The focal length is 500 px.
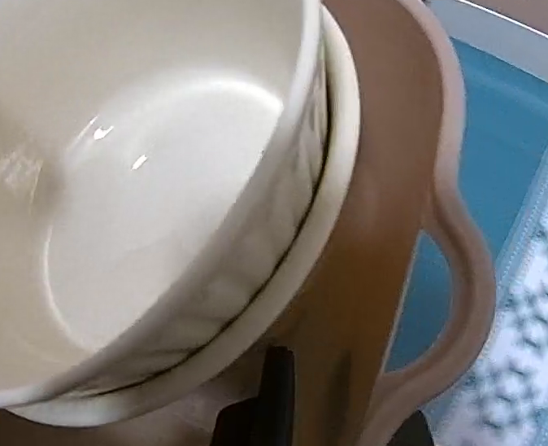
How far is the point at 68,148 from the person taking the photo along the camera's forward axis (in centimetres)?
14.5

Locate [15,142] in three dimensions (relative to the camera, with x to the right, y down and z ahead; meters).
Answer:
(-0.079, -0.024, 0.136)

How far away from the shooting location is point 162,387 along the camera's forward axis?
0.284 feet

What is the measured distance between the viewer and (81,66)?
137mm

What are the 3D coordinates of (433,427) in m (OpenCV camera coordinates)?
(0.081, 0.105, 0.231)

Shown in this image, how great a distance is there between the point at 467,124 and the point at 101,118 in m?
0.25

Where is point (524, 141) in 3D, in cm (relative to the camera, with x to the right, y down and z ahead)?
(16.5, -5.5, 29.6)

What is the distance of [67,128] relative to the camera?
14.3 centimetres

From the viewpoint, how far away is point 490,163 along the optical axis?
293 mm

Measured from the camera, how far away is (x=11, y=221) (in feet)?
0.44

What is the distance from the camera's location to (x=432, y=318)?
0.25 metres

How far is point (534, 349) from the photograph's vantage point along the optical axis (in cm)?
23.8

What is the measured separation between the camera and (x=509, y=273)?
0.26 metres
